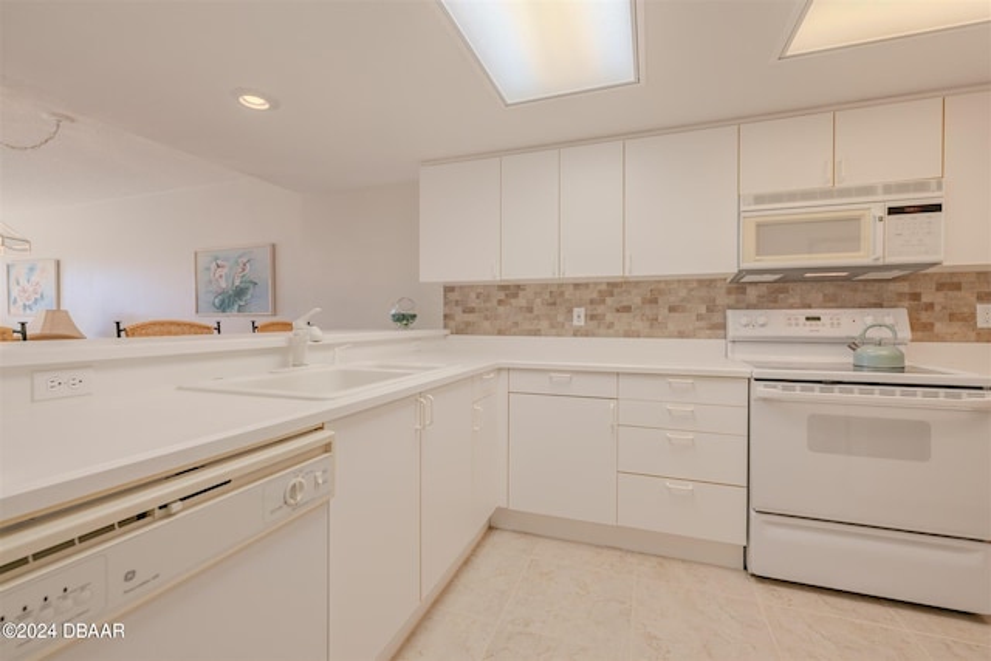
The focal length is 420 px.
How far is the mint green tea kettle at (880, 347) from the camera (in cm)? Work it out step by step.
Edge pixels: (848, 347), (901, 347)
True size ≈ 22.9 cm
Size in the image = 901 - 848 = 53 px
Depth = focal length · true size / size in the image = 420 · 22.9 / 53 = 181.5 cm
